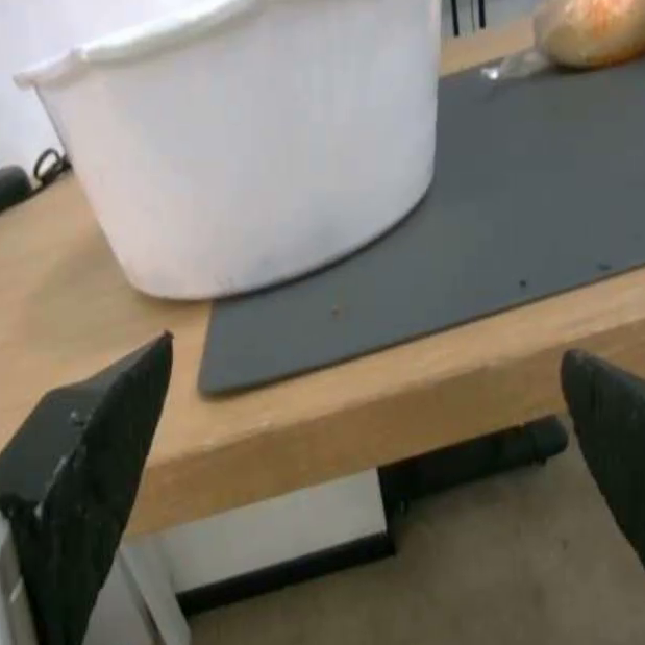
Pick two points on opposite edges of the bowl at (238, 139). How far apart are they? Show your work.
Physical size ≈ 17.9 cm
Edge pixels: (89, 200), (438, 60)
Size in pixels = √((438 - 89)² + (200 - 60)²) = 376 px
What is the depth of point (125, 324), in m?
0.265
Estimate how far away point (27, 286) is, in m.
0.358
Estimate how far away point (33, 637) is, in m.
0.076
